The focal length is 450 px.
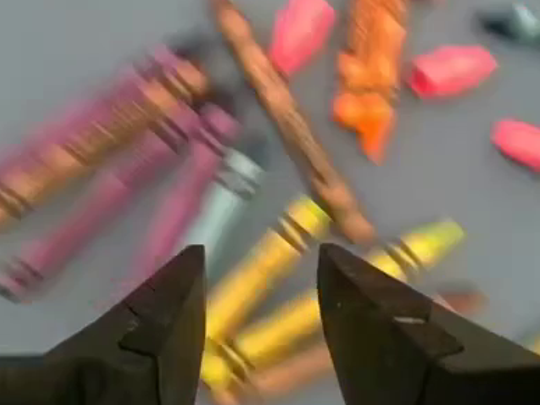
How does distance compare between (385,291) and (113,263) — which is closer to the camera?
(385,291)

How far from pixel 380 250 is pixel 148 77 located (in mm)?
91

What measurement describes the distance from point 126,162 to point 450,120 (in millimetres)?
106

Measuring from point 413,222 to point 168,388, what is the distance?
0.109 metres

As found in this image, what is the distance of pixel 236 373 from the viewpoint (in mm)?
139

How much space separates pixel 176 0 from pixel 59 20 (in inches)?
1.50

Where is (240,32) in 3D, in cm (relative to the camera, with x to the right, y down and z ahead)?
(-0.9, -5.2, 13.8)

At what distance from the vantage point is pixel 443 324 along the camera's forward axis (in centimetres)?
6.9

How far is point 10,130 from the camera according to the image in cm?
13.4

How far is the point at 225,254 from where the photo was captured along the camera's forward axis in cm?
14.4

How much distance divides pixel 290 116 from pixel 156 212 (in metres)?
0.051

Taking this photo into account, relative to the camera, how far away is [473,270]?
0.157 m

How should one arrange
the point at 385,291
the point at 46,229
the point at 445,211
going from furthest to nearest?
the point at 445,211 > the point at 46,229 > the point at 385,291

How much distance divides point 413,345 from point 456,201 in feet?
0.335

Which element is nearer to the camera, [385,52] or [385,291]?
[385,291]

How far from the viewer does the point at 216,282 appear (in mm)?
144

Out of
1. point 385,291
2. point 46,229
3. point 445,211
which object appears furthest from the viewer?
point 445,211

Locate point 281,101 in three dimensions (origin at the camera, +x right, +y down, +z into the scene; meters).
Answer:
(0.003, -0.031, 0.140)

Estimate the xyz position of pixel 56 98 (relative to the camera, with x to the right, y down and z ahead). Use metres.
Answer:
(-0.068, -0.033, 0.136)

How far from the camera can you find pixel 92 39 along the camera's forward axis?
13.8 centimetres

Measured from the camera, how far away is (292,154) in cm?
14.7

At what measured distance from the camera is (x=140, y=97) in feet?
0.439

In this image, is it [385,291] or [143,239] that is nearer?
[385,291]
